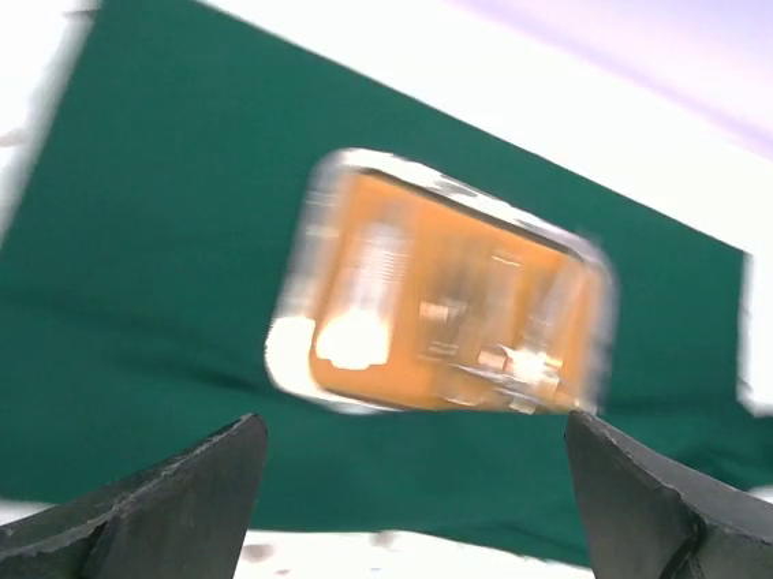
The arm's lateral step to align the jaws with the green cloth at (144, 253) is 7 inches to the left.
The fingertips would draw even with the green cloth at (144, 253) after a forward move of 7 inches.
